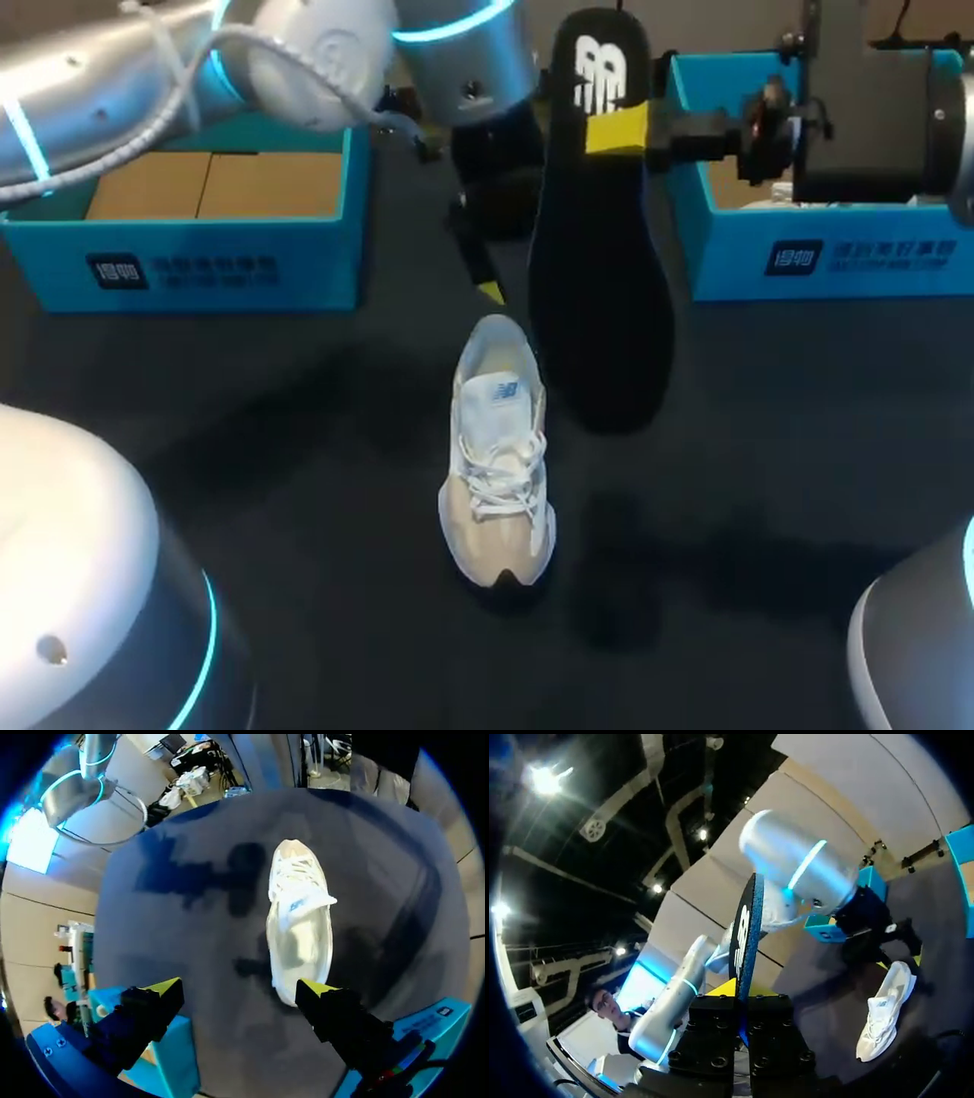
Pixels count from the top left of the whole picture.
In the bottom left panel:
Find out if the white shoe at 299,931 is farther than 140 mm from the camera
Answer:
yes
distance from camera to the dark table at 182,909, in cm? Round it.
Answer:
roughly 38 cm
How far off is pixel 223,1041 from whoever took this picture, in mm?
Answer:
roughly 296 mm
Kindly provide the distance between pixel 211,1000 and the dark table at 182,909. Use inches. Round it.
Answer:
roughly 9 in
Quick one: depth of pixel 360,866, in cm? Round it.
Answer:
roughly 26 cm
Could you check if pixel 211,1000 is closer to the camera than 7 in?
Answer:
no
